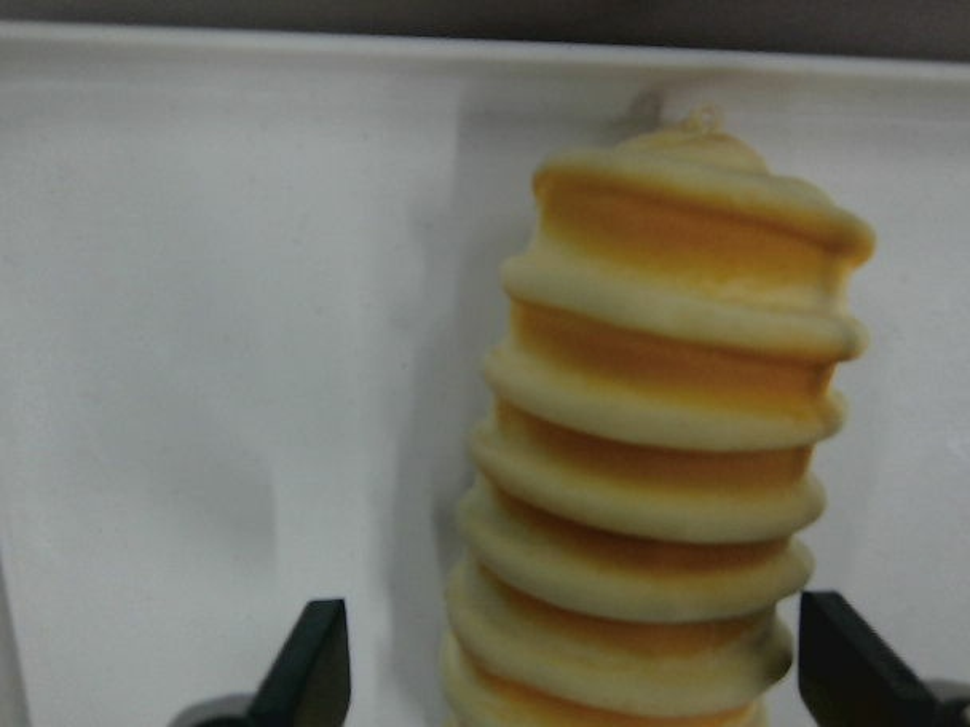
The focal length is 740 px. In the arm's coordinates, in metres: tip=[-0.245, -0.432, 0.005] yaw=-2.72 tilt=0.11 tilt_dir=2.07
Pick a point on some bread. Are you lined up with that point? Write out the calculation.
Bread: pixel (670, 442)
Where the gripper would land: (564, 581)
Offset right in the image: about 0.012 m
Offset up in the image: about 0.054 m
Image right, in the arm's axes = (cos(yaw), sin(yaw)) = (cos(-2.72), sin(-2.72)) = (-0.912, -0.409)
Image up, in the arm's axes = (-sin(yaw), cos(yaw)) = (0.409, -0.912)
Move = offset right * image right + offset up * image up = 0.012 * (-0.912, -0.409) + 0.054 * (0.409, -0.912) = (0.011, -0.054) m
New position = tip + move = (-0.245, -0.432) + (0.011, -0.054) = (-0.234, -0.486) m
Distance to move = sqrt(0.011^2 + (-0.054)^2) = 0.055 m
Lined up (within 0.02 m)? 0.055 >= 0.02, so no
